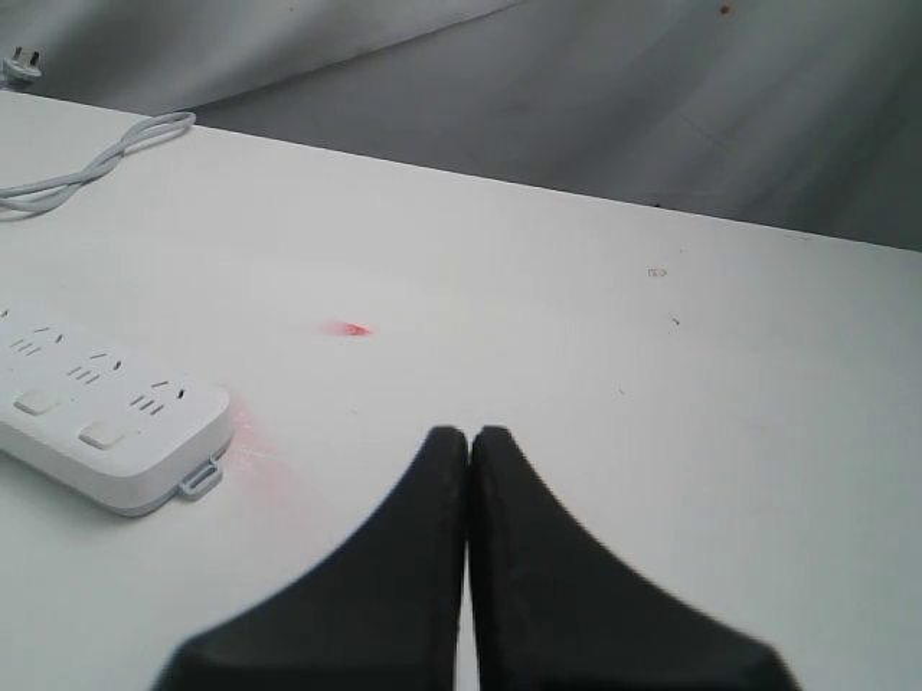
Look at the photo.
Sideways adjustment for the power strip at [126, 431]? Left: 5.9 in.
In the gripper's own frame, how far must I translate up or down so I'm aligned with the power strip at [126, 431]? Down: 3.4 in.
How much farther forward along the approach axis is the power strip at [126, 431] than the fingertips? 7.2 in.
